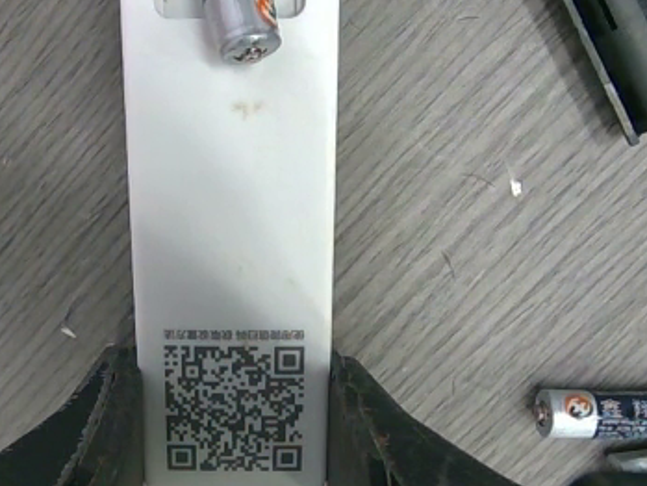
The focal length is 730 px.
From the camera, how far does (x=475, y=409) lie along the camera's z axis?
0.515 ft

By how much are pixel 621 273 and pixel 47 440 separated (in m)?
0.116

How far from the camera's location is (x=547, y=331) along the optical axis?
6.09 inches

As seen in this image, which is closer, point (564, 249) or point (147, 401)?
point (147, 401)

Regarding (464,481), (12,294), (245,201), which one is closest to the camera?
(464,481)

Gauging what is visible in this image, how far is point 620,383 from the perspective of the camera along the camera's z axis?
0.520ft

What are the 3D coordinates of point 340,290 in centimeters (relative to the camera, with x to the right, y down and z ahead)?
(0.3, 1.0, 14.9)

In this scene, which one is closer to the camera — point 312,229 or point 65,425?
point 65,425

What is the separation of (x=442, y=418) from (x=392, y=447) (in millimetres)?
68

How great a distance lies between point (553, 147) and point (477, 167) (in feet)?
0.050

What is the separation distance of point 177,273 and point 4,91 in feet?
0.168

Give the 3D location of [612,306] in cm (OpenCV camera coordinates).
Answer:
(5.9, 1.3, 15.5)

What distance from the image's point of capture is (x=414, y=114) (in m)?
0.143

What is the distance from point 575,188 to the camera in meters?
0.149

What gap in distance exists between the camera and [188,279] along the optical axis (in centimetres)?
12.4

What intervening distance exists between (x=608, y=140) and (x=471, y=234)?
0.104 feet

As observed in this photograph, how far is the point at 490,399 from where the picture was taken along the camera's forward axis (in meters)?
0.157

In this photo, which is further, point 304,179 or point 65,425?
point 304,179

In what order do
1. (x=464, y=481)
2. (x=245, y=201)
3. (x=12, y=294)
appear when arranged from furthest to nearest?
(x=12, y=294)
(x=245, y=201)
(x=464, y=481)

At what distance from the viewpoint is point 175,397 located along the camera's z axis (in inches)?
5.03

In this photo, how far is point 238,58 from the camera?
0.115 m

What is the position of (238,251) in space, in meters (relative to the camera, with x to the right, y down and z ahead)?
(-0.015, 0.001, 0.124)
